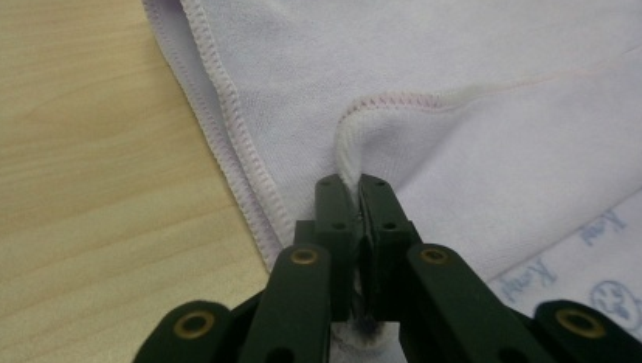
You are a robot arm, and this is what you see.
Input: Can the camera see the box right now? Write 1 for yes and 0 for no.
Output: 0
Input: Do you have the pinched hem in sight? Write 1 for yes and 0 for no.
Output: 1
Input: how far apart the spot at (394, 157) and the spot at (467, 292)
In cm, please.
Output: 6.9 cm
